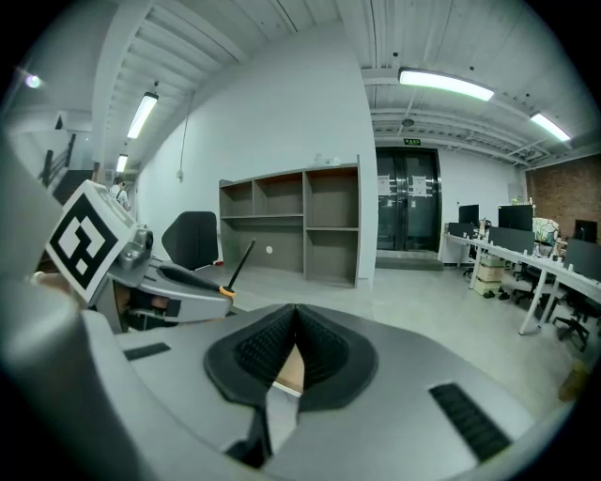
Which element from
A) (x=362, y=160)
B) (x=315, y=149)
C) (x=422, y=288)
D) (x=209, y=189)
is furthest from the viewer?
(x=422, y=288)

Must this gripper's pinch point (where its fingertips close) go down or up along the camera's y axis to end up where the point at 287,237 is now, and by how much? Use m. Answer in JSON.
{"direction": "up", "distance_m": 0.051}

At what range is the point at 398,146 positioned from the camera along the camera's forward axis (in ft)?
8.16

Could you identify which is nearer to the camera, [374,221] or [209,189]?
[374,221]

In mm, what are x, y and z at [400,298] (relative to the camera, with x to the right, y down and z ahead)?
(1407, 853, 1634)

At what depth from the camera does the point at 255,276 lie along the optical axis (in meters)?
0.77

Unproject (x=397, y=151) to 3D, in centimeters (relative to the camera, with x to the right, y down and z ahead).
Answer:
(230.0, -198.9, 262.3)

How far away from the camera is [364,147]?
63.0 centimetres

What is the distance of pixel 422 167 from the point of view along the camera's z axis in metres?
2.45

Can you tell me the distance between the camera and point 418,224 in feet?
8.85

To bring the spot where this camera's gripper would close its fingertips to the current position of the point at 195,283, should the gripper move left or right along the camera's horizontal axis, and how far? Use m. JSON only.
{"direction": "left", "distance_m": 0.129}

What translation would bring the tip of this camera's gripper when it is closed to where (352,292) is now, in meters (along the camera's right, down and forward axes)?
(0.243, 0.193, 0.474)

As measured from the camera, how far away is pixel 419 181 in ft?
8.33

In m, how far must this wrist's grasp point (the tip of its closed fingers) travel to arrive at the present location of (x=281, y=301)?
0.47

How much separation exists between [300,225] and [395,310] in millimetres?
1618

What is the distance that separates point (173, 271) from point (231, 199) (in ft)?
3.09

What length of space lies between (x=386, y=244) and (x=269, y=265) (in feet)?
10.24

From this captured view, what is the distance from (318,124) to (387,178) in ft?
9.75

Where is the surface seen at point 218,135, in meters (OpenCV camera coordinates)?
(-0.721, -0.905, 1.008)

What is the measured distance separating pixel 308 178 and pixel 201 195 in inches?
43.32

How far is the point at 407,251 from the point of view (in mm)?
2817

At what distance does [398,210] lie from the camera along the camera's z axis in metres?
2.86

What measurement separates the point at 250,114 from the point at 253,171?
0.49 metres

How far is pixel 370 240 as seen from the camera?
686 mm

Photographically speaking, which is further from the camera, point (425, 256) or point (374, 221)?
point (425, 256)

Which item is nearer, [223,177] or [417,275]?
[223,177]

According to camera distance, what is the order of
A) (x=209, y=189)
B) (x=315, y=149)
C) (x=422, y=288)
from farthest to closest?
(x=422, y=288)
(x=209, y=189)
(x=315, y=149)
